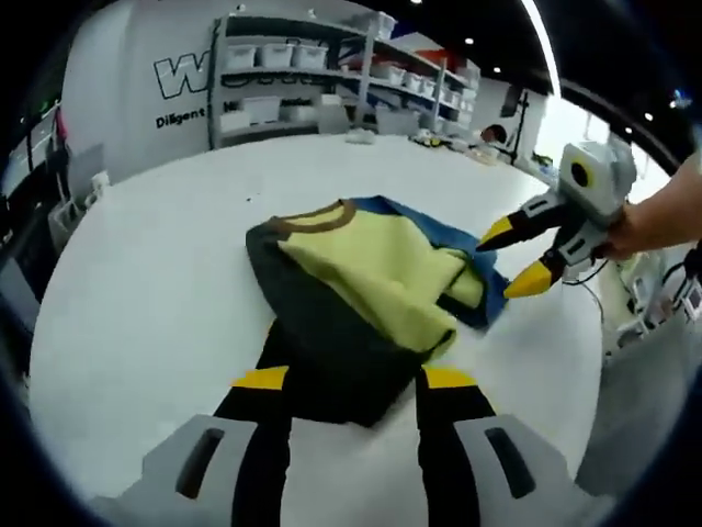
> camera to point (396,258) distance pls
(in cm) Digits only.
25.6
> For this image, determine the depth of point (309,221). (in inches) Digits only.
12.6
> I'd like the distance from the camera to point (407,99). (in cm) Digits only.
305.4
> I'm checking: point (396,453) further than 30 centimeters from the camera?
No.
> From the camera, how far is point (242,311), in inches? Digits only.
7.6
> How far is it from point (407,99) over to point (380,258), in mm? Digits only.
3933
